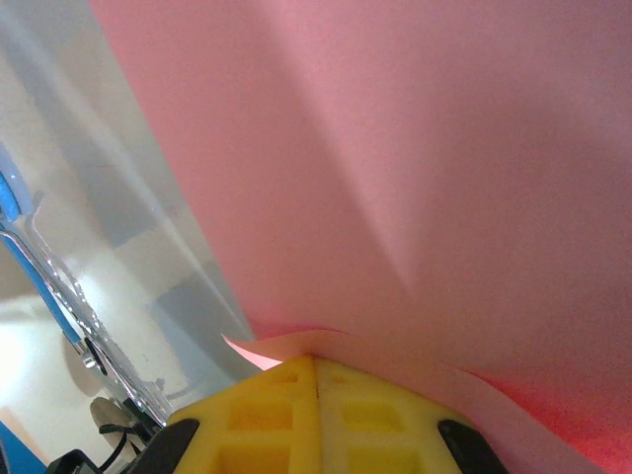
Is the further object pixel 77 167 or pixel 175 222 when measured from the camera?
pixel 77 167

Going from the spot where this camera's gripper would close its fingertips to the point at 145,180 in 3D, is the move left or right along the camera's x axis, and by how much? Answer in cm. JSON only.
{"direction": "left", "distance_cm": 4.8}

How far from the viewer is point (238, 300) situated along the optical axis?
11.2cm

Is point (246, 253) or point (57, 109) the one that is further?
point (57, 109)

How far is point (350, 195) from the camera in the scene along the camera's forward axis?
0.07m

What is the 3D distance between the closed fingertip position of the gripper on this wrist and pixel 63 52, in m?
0.10

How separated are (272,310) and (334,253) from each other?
32 millimetres

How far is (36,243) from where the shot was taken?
0.29m

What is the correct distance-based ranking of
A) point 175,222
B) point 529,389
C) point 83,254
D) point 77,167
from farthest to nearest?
1. point 83,254
2. point 77,167
3. point 175,222
4. point 529,389

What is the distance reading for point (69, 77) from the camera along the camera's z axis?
0.10 m

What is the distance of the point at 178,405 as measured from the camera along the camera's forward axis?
0.905 ft

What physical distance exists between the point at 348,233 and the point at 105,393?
2.399ft

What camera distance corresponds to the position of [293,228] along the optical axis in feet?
0.27

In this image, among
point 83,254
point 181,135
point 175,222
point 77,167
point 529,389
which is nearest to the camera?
point 529,389

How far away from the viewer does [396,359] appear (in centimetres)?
7.8

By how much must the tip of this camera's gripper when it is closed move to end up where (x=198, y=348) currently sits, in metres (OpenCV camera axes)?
(-0.050, 0.013, 0.068)

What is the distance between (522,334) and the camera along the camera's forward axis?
57 mm

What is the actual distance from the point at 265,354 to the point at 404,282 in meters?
0.05

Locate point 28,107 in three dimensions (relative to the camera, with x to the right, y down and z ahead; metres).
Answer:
(-0.102, -0.046, 0.137)

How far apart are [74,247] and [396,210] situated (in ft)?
0.68

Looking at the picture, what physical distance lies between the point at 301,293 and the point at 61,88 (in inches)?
3.55

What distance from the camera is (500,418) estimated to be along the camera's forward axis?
6.4 centimetres

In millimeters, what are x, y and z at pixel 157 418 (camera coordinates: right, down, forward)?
(-146, 169, 358)

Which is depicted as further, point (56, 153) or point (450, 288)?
point (56, 153)

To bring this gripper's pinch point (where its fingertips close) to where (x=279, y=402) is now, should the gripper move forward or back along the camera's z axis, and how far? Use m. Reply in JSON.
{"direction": "back", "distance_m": 0.023}

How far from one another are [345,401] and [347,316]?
18 mm

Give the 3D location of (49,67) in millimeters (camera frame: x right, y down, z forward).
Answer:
(-74, -47, 107)
